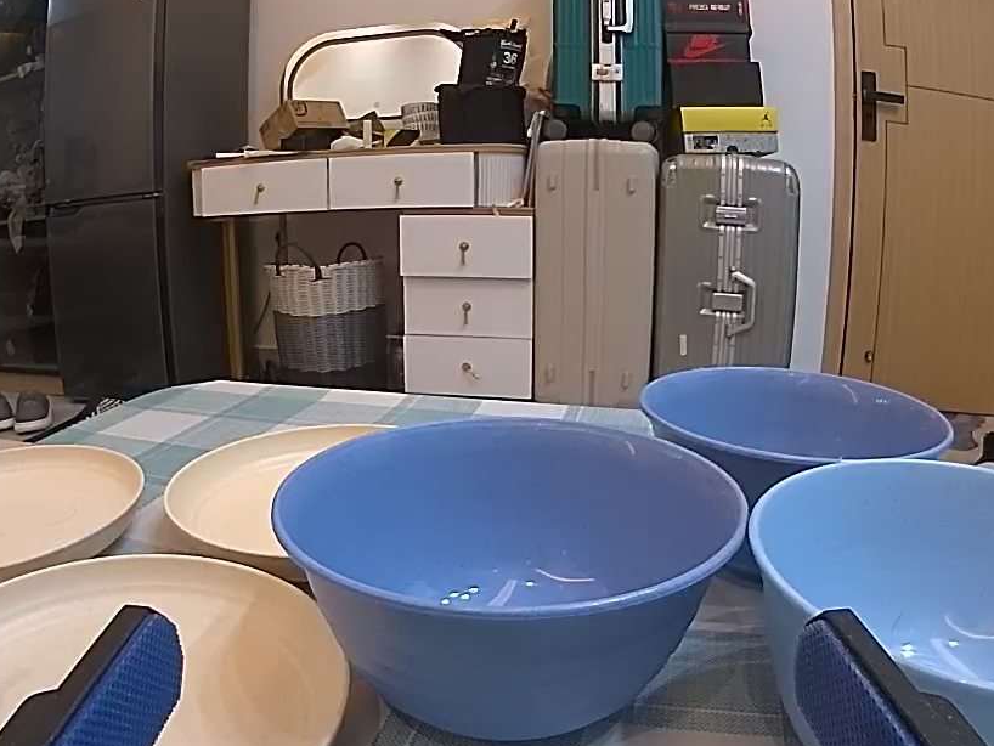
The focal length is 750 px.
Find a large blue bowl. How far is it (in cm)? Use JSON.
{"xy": [503, 572], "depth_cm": 35.2}
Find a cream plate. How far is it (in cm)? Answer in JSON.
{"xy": [220, 496], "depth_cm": 47.7}
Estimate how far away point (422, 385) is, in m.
2.20
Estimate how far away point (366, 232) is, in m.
2.31
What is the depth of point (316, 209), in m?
2.08
